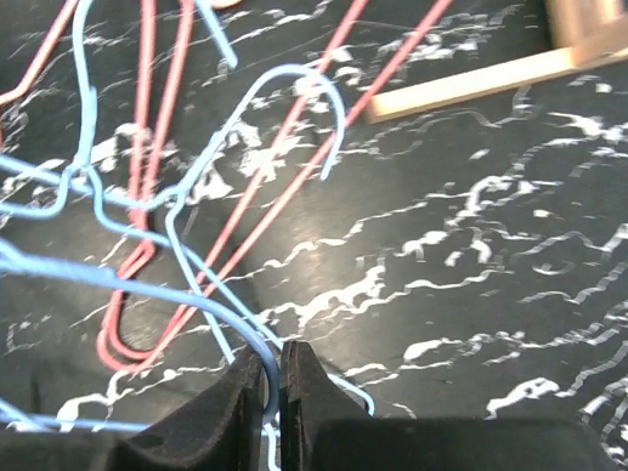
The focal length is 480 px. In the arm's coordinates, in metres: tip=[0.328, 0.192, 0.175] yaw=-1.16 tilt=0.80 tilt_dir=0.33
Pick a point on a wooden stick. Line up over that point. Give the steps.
Wooden stick: at (555, 63)
Where the gripper would land: (260, 300)
Error right in the picture: about 0.174 m
Error up in the picture: about 0.144 m
Picture right, in the arm's axes = (cos(yaw), sin(yaw)) = (cos(-1.16), sin(-1.16)) = (0.399, -0.917)
Picture up, in the arm's axes = (-sin(yaw), cos(yaw)) = (0.917, 0.399)
Move = error right * picture right + error up * picture up = 0.174 * (0.399, -0.917) + 0.144 * (0.917, 0.399) = (0.201, -0.102) m
Goal = tip + move = (0.328, 0.192) + (0.201, -0.102) = (0.529, 0.090) m
Length of the move = sqrt(0.201^2 + (-0.102)^2) = 0.225 m
Lined up before the move (within 0.02 m)? 0.225 >= 0.02, so no
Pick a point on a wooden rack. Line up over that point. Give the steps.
Wooden rack: at (593, 30)
Where the gripper would land: (260, 300)
Error right in the picture: about 0.189 m
Error up in the picture: about 0.159 m
Picture right, in the arm's axes = (cos(yaw), sin(yaw)) = (cos(-1.16), sin(-1.16)) = (0.399, -0.917)
Picture up, in the arm's axes = (-sin(yaw), cos(yaw)) = (0.917, 0.399)
Move = error right * picture right + error up * picture up = 0.189 * (0.399, -0.917) + 0.159 * (0.917, 0.399) = (0.221, -0.110) m
Goal = tip + move = (0.328, 0.192) + (0.221, -0.110) = (0.549, 0.082) m
Length of the move = sqrt(0.221^2 + (-0.110)^2) = 0.247 m
Lined up before the move (within 0.02 m)? 0.247 >= 0.02, so no
